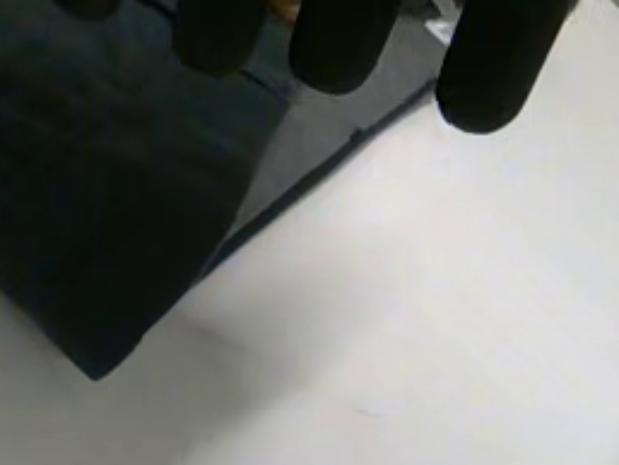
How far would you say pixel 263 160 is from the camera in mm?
279

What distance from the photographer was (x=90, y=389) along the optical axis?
0.681 ft

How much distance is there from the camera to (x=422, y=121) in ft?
1.104

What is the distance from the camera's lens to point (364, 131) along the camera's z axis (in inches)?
12.57

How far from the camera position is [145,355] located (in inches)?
8.71

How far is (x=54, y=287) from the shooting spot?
0.214m

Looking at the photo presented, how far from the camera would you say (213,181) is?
0.856ft

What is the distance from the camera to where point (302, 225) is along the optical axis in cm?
27.3
